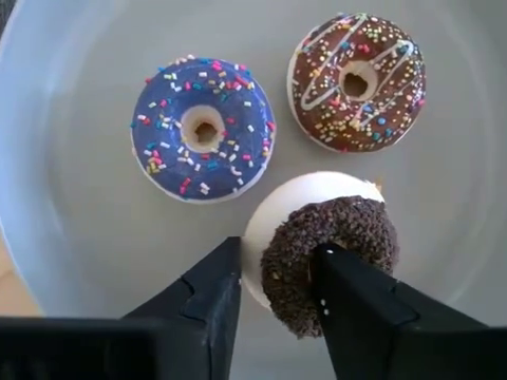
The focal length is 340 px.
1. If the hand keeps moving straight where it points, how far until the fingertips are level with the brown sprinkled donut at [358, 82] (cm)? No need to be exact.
The brown sprinkled donut at [358, 82]: 3 cm.
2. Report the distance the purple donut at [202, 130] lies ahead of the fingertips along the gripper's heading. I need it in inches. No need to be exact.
1 in ahead.
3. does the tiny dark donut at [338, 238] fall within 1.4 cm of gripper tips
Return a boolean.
false
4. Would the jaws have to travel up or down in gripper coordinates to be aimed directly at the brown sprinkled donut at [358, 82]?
You'd move up.
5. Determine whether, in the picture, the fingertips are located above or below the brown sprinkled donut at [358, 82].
In the picture, the fingertips are below the brown sprinkled donut at [358, 82].
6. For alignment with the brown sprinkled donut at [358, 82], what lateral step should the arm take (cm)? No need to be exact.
Probably 3 cm right.
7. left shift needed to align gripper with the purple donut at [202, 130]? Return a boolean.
true
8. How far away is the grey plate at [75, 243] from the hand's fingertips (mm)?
I'd put it at 70 mm.
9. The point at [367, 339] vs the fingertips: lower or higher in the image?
The point at [367, 339] is lower in the image.
